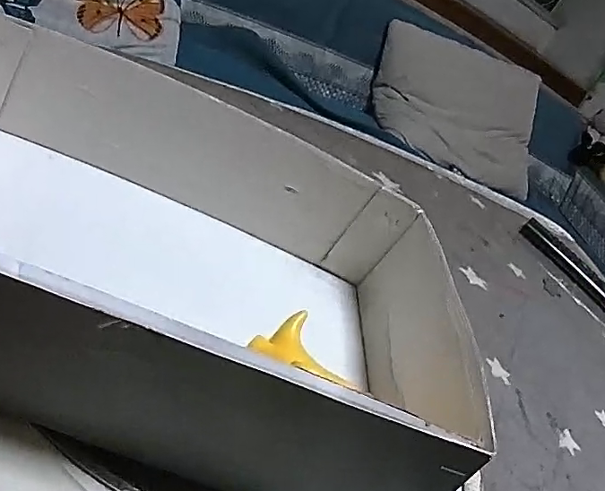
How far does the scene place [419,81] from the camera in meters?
2.041

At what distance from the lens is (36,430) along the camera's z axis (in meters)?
0.221

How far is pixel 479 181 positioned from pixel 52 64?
1866 mm

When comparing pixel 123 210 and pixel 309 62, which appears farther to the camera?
pixel 309 62

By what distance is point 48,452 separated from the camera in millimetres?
217

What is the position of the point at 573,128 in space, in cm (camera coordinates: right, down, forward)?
(105.4, -50.8, 246.4)

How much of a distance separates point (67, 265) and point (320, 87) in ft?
5.857

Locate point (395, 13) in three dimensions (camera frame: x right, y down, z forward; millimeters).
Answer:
(301, -752, 2034)

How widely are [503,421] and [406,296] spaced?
0.109 meters

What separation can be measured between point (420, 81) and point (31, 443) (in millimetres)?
1974

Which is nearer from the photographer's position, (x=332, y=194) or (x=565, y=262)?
(x=332, y=194)

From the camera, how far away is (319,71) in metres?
1.992

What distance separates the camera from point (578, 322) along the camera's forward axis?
0.618 m

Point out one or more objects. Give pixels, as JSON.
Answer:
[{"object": "yellow toy", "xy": [288, 351]}]

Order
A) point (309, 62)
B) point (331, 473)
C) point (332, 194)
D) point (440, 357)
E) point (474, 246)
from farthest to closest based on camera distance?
point (309, 62), point (474, 246), point (332, 194), point (440, 357), point (331, 473)

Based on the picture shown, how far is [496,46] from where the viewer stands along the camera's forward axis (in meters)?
2.621

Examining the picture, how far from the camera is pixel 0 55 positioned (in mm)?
325

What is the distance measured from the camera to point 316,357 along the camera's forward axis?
33.9cm
